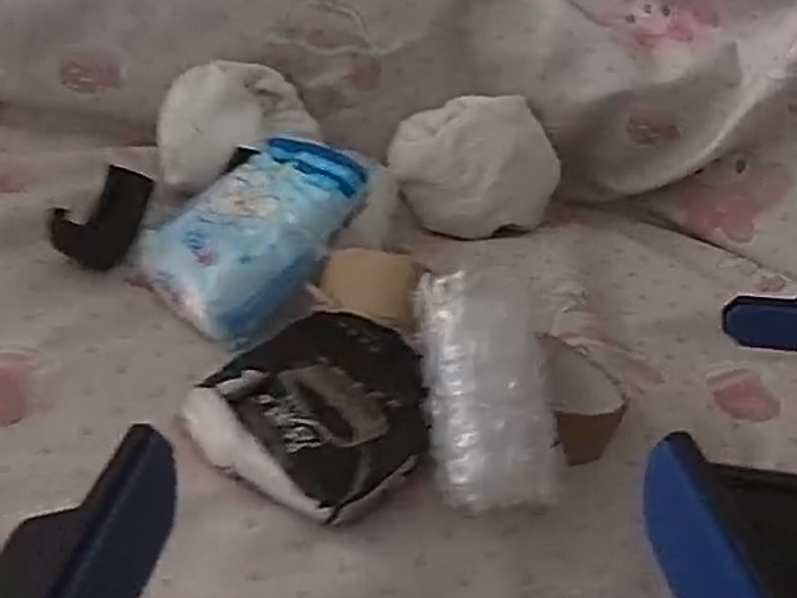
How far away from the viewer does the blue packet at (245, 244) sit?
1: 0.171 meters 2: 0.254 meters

2: 0.254 meters

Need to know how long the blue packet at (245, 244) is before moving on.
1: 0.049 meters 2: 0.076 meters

2: 0.076 meters

